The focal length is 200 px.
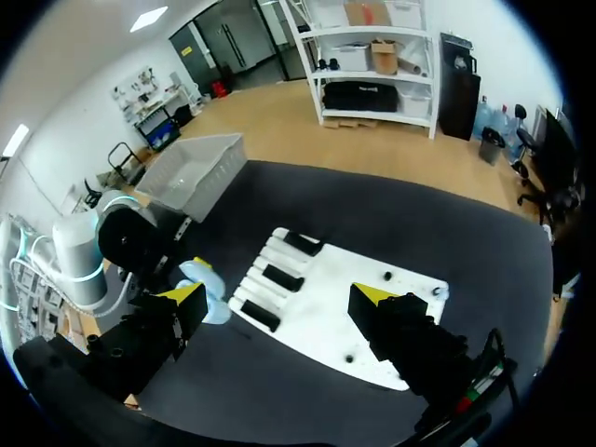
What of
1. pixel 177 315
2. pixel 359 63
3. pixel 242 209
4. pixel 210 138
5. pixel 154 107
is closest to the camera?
pixel 177 315

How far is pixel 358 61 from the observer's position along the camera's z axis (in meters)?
1.11

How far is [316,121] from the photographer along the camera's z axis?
6.228 ft

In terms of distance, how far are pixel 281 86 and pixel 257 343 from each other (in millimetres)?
3720

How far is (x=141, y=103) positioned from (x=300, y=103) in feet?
10.21

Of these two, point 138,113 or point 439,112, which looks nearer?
point 439,112

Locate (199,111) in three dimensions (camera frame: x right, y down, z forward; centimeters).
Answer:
(-184.4, -229.3, 352.2)

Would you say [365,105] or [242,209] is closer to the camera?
[242,209]

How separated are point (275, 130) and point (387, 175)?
1299mm

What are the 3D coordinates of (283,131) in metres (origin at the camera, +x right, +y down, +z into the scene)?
(-0.019, -0.906, 1.948)

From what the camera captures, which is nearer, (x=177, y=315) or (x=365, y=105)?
(x=177, y=315)

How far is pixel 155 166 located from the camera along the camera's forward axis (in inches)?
21.02

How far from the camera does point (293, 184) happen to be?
39.9 cm

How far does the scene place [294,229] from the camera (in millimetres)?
336

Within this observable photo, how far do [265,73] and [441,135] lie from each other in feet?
10.65

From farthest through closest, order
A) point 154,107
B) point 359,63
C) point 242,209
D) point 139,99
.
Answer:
point 154,107 > point 139,99 > point 359,63 > point 242,209

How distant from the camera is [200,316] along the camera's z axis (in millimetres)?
90

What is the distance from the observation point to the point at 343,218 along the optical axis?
320 millimetres

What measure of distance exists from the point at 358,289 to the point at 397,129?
1927 millimetres

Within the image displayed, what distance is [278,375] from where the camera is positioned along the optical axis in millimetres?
205

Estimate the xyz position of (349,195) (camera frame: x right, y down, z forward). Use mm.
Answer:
(116, -41, 344)

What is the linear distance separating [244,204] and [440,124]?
2.15m

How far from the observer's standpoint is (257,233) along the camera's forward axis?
0.35 meters
